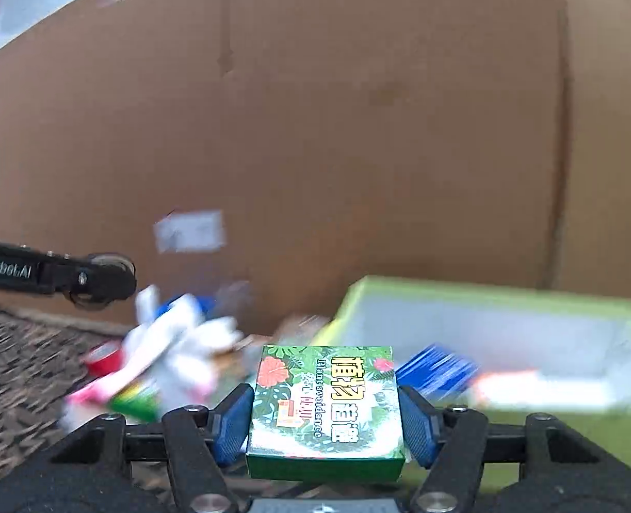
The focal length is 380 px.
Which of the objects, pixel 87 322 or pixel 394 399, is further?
pixel 87 322

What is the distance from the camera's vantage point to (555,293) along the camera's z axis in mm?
359

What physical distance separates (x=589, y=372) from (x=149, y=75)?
22.50 inches

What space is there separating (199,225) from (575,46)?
44.3 cm

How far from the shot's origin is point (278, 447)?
0.336 ft

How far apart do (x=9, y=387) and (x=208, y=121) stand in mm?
387

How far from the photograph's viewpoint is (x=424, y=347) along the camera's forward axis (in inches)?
14.34

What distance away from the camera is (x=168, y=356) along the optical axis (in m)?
0.349

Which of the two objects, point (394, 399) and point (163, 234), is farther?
point (163, 234)

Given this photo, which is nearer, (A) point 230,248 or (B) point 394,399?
(B) point 394,399

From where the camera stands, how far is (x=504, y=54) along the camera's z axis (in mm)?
300

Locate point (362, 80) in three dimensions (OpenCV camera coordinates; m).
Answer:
(0.044, -0.168, 0.338)

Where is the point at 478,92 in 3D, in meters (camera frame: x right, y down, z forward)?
(0.151, -0.159, 0.319)

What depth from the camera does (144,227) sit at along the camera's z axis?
43.2 cm

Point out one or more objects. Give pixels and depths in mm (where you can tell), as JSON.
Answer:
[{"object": "open lime-green box", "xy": [507, 292]}, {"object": "tall cardboard wall", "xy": [327, 155], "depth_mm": 368}, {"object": "red tape roll", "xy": [103, 356], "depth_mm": 379}, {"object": "small green flowered packet", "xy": [324, 398], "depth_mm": 116}, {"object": "blue packet", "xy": [436, 368], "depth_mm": 312}]

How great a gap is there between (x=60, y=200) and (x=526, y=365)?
2.000ft

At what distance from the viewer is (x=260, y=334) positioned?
1.440ft

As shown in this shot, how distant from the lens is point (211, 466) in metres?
0.064
